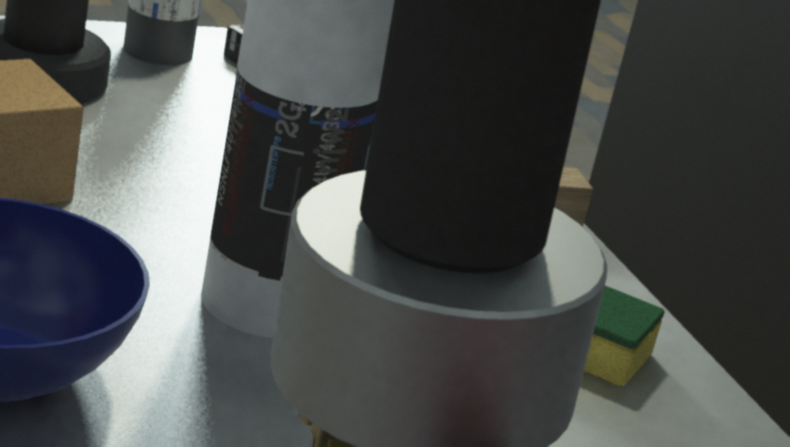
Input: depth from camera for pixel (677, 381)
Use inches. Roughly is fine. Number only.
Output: 41
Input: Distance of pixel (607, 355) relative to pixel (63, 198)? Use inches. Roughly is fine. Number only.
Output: 15
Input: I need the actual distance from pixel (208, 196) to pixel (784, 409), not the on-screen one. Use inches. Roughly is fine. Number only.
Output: 22
